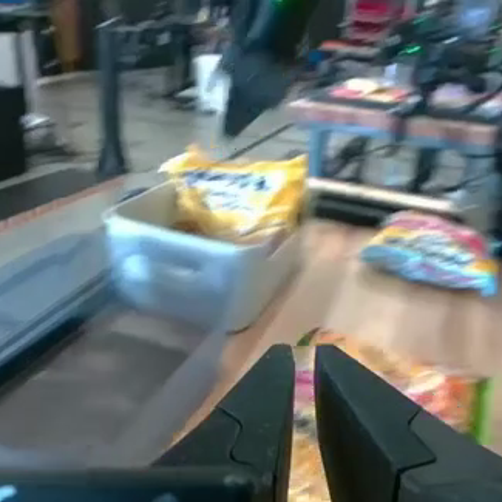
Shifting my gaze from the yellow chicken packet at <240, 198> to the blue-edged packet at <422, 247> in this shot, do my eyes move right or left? Right.
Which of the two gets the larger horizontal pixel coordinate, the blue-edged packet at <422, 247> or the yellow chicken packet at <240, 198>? The blue-edged packet.
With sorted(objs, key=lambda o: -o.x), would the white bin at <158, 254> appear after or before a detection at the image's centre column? After.
